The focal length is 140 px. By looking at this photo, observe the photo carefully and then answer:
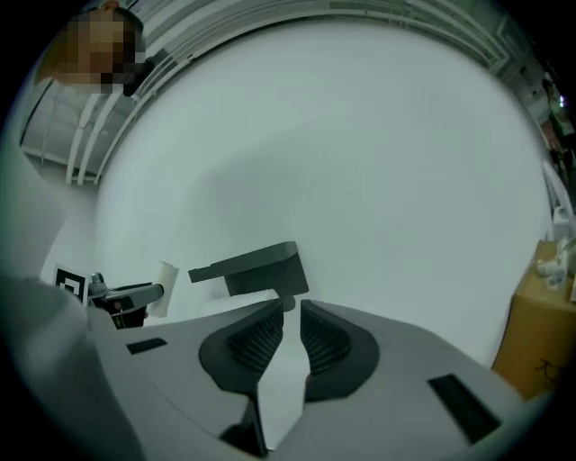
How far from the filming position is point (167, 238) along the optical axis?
319 millimetres

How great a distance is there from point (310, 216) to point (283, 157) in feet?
0.45

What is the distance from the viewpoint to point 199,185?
30.4cm

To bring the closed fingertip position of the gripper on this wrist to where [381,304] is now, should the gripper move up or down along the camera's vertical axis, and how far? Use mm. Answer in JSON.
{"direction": "down", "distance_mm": 90}

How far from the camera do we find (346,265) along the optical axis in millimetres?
229

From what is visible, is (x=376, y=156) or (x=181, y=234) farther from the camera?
(x=181, y=234)

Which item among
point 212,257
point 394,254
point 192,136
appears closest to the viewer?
point 394,254

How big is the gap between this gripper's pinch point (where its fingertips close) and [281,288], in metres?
0.15

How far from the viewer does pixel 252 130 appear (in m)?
0.28

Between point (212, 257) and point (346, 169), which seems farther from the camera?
point (212, 257)

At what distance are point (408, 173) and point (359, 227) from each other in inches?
6.39

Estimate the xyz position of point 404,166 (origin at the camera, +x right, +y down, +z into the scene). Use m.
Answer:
(0.238, -0.133, 0.215)

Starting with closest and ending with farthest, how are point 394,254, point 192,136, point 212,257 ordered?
point 394,254, point 212,257, point 192,136

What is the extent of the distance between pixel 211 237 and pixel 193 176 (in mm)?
188

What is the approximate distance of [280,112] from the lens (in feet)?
0.90

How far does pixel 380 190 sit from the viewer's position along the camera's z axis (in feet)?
0.73

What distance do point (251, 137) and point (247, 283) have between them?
330mm

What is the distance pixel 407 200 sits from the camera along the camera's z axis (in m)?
0.21

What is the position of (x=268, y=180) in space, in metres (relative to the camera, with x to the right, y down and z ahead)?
(-0.042, -0.101, 0.265)

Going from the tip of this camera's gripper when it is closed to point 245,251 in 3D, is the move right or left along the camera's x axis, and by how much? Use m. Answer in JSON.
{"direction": "left", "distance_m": 0.083}

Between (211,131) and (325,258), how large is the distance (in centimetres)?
45.8

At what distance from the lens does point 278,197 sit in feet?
0.85

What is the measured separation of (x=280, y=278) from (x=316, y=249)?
85 millimetres

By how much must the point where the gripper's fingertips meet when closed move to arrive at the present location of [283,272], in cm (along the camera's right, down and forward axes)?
(-0.3, 2.5, 13.7)

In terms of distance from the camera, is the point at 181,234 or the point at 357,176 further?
the point at 181,234

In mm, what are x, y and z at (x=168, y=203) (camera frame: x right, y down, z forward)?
(-366, -80, 328)

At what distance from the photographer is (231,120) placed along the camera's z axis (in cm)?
30.2
